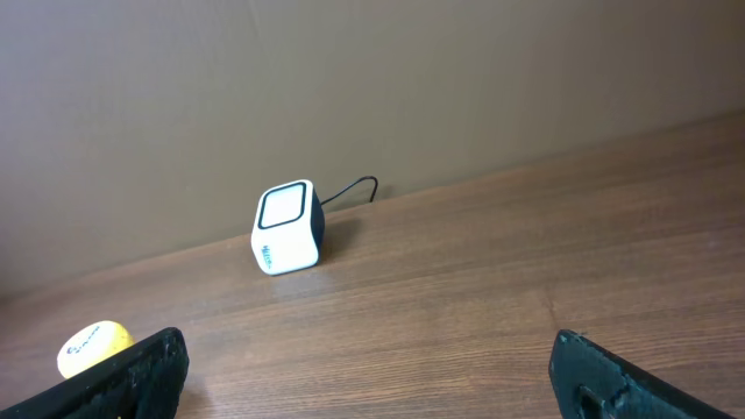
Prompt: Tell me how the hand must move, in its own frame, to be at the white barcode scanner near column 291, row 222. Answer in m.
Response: 0.107 m left, 0.159 m down, 0.384 m forward.

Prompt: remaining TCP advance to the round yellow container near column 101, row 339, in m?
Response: 0.185 m forward.

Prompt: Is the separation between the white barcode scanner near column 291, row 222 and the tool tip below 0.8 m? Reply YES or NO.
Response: YES

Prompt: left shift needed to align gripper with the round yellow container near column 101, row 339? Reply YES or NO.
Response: YES

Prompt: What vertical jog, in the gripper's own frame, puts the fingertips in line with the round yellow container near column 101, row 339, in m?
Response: 0.177 m down.

